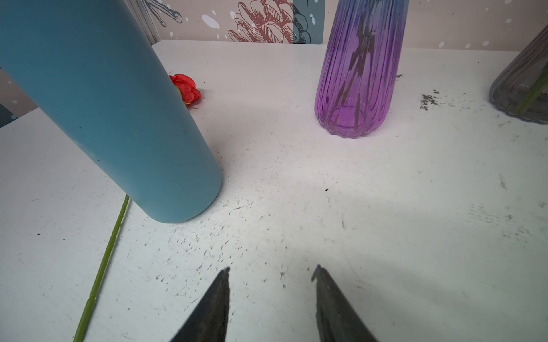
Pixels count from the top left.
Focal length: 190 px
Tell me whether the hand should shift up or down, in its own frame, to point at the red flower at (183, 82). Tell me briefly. The gripper should go up.
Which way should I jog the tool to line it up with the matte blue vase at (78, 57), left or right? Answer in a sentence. In this image, the matte blue vase at (78, 57) sits on the gripper's left.
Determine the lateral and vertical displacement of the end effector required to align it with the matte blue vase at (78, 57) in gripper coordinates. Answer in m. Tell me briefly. The gripper should go 0.110 m left and 0.091 m up.
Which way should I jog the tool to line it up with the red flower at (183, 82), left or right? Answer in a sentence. In this image, the red flower at (183, 82) sits on the gripper's left.
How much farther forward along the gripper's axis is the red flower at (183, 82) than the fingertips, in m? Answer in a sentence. Only counting the approach direction, the red flower at (183, 82) is forward of the fingertip plane by 0.339 m.
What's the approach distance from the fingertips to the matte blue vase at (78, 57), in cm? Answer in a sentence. The matte blue vase at (78, 57) lies ahead of the gripper tips, along the gripper axis, by 6.4 cm.
